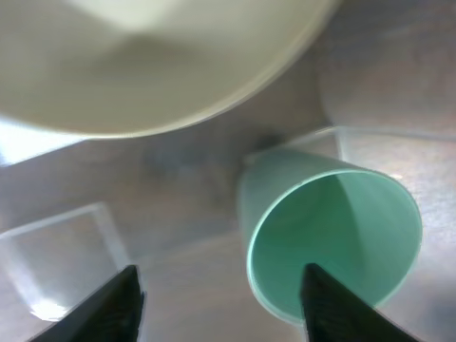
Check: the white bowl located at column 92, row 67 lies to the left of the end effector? yes
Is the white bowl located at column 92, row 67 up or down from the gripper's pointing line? up
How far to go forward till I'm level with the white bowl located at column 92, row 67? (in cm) 8.3
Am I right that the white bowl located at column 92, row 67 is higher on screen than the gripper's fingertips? yes
